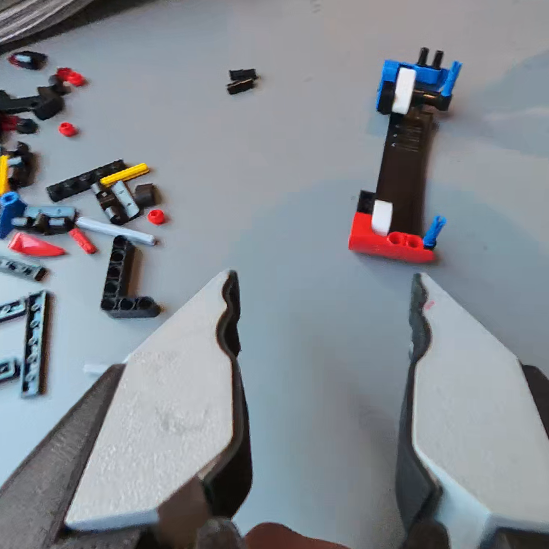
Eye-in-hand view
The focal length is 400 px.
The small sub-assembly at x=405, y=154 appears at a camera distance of 22.2 cm.
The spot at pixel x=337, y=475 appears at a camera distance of 15.2 cm.
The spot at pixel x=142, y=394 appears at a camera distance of 8.6 cm.
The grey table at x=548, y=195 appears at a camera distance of 20.6 cm.
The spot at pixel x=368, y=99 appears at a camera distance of 24.7 cm.
